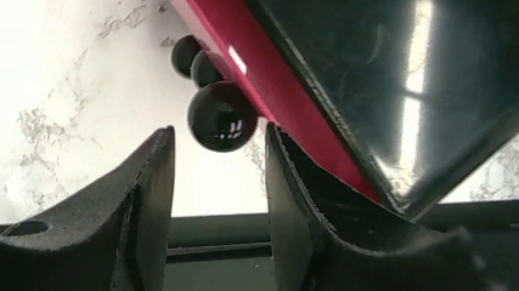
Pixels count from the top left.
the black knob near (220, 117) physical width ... 3 cm
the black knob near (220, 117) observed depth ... 20 cm
